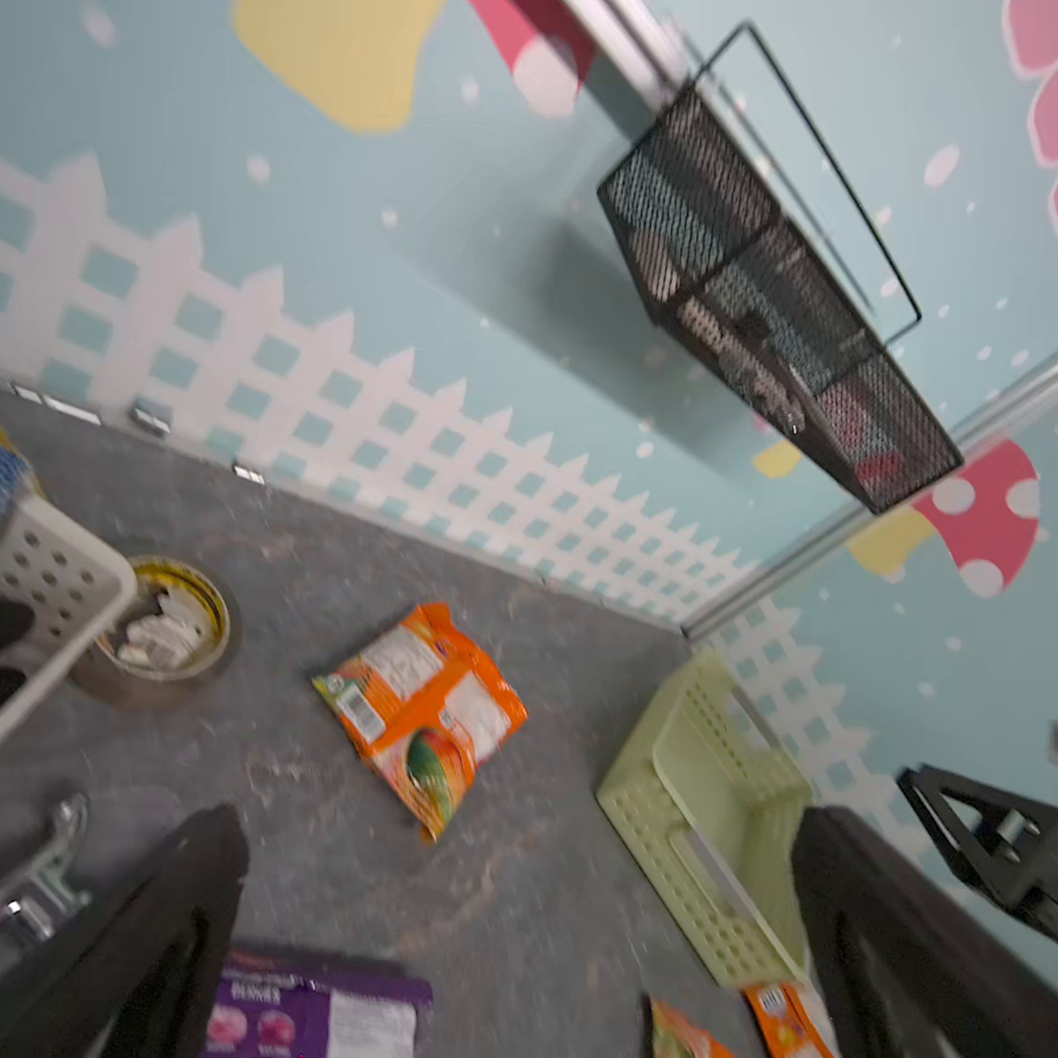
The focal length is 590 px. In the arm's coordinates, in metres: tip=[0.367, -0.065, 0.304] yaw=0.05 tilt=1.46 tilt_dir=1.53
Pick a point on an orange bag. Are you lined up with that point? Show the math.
Orange bag: at (427, 707)
Spot straight below the gripper: below the picture
Gap right in the picture: about 0.128 m
Gap up in the picture: about 0.244 m
Picture right, in the arm's axes = (cos(yaw), sin(yaw)) = (cos(0.05), sin(0.05)) = (0.999, 0.050)
Picture up, in the arm's axes = (-sin(yaw), cos(yaw)) = (-0.050, 0.999)
Move = gap right * picture right + gap up * picture up = 0.128 * (0.999, 0.050) + 0.244 * (-0.050, 0.999) = (0.116, 0.250) m
Goal = tip + move = (0.367, -0.065) + (0.116, 0.250) = (0.483, 0.185) m
Distance to move = sqrt(0.116^2 + 0.250^2) = 0.276 m
Lined up (within 0.02 m)? 0.276 >= 0.02, so no
